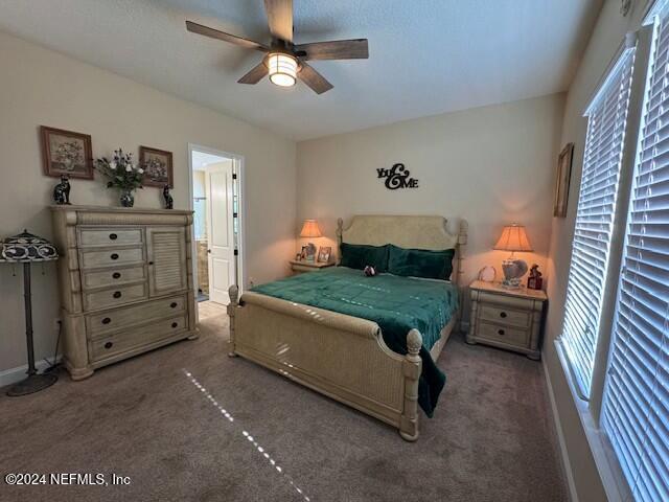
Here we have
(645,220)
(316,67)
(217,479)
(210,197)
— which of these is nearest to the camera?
(645,220)

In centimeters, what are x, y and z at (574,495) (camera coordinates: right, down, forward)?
(112, 114, 131)

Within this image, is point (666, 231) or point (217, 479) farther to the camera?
point (217, 479)

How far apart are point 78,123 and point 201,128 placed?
3.89ft

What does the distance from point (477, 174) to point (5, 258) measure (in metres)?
4.39

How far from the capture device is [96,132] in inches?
103

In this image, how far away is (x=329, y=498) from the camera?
141 centimetres

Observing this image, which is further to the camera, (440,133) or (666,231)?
(440,133)

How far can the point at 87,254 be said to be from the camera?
235cm

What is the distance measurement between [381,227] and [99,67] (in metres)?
3.41

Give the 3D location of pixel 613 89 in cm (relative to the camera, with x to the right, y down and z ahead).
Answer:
(148, -86, 149)

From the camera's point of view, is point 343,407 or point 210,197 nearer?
point 343,407

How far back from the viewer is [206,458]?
1.61m

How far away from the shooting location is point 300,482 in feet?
4.88

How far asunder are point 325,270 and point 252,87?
87.9 inches

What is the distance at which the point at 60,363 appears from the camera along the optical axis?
251cm

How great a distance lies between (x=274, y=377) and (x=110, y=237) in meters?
1.89

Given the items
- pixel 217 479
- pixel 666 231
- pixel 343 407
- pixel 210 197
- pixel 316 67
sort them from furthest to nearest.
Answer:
1. pixel 210 197
2. pixel 316 67
3. pixel 343 407
4. pixel 217 479
5. pixel 666 231

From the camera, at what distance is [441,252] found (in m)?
3.40

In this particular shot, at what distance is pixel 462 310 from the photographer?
137 inches

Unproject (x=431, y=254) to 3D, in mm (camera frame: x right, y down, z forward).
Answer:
(1168, 44, 3389)

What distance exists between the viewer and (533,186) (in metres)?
3.07

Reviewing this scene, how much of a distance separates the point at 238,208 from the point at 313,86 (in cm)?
223
